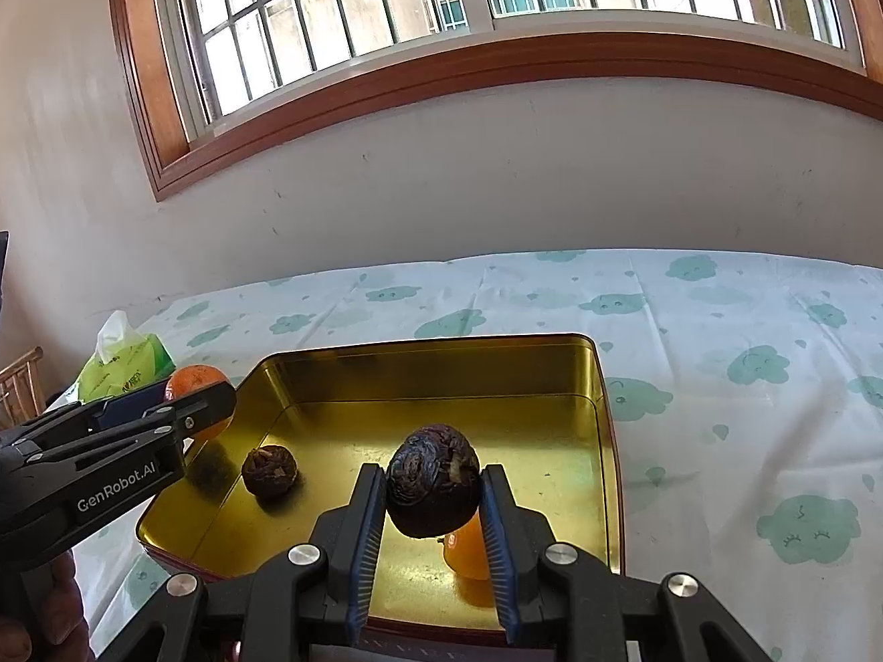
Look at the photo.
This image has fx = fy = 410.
Jaw opening for the dark wrinkled fruit at (x=435, y=486)?
[a] 0.016 m
[b] 0.027 m
b
Estimate the true distance between the tray at (x=525, y=398) and the dark wrinkled fruit at (x=435, y=486).
[a] 0.175 m
[b] 0.103 m
a
Can you tell me whether the small orange at (x=190, y=378) or the dark wrinkled fruit at (x=435, y=486) is closer to the camera?
[a] the dark wrinkled fruit
[b] the small orange
a
